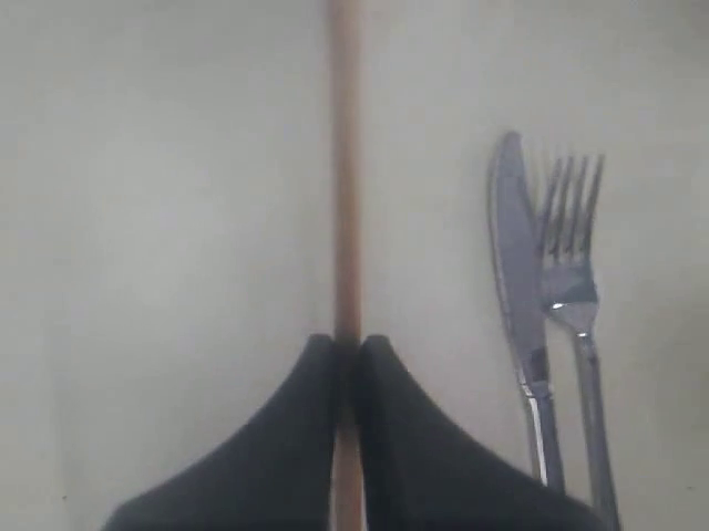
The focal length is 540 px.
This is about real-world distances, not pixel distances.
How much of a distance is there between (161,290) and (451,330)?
0.112 m

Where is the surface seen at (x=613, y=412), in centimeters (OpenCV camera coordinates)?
(10.5, 6.9, 22.3)

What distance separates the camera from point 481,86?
0.227 m

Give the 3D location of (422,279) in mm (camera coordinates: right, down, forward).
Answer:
(28, 15, 217)

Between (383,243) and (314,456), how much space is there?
150 mm

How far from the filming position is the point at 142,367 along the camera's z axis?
0.199 metres

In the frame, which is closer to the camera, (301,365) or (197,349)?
(301,365)

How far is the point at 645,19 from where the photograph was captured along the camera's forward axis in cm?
23.3

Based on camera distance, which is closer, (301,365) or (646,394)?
(301,365)

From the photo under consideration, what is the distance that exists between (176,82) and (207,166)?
0.034 metres

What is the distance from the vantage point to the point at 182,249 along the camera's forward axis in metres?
0.205

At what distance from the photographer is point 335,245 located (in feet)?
0.700

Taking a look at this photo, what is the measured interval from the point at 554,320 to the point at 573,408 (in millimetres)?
36

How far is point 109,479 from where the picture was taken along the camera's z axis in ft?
0.639

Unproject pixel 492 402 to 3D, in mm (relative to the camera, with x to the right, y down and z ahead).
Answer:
(55, 64, 217)

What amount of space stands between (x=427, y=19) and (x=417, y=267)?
0.102 meters

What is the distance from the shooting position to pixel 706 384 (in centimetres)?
22.8

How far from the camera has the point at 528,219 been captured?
0.223 m

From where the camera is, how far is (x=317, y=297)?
0.211 meters

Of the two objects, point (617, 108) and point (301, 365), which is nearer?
point (301, 365)
